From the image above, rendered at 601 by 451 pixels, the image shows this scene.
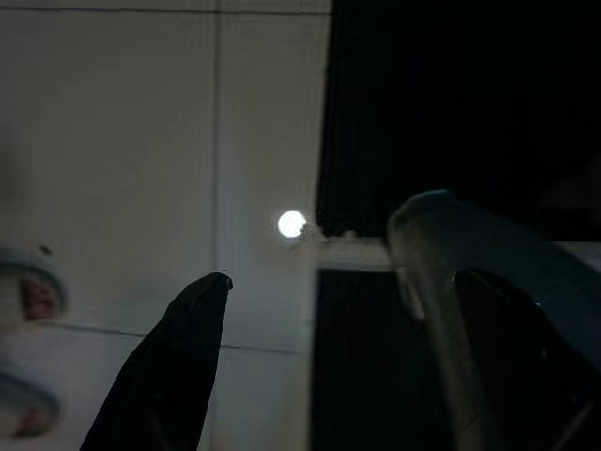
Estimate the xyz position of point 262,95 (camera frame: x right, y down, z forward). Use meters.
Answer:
(-0.067, -0.208, 0.614)

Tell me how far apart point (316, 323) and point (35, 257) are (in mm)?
542

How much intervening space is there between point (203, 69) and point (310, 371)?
552 millimetres

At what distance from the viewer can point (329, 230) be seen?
2.084 feet

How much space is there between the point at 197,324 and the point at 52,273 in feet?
2.559

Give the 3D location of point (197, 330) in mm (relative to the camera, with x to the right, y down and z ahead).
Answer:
(-24, 24, 86)

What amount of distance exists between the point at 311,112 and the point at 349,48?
0.113 metres

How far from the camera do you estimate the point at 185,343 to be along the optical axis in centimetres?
7.9

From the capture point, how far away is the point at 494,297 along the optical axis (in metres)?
0.091

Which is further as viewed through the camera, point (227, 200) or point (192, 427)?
point (227, 200)

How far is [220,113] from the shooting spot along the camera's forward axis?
62.8 centimetres

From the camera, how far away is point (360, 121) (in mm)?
604

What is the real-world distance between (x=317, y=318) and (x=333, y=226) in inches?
6.46

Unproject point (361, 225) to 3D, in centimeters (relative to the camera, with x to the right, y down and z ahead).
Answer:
(9.3, 0.1, 62.5)

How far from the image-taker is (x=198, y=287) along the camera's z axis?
9.5cm

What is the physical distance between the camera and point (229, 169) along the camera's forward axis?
650 millimetres

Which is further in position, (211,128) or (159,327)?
(211,128)

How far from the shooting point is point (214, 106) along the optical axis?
0.627 m

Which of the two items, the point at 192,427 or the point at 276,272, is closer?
the point at 192,427

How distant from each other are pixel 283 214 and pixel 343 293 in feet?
0.549

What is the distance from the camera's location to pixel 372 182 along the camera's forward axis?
0.613 m
